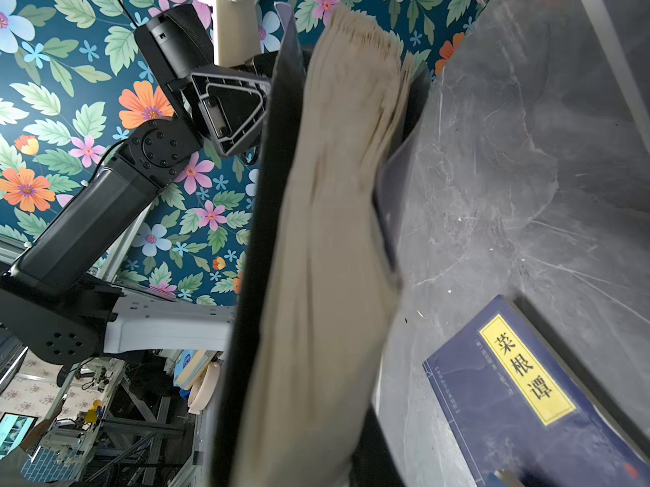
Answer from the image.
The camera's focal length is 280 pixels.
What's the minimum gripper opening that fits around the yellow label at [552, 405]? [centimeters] 2.9
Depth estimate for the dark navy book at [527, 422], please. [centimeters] 25.7
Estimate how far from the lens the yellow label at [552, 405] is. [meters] 0.246
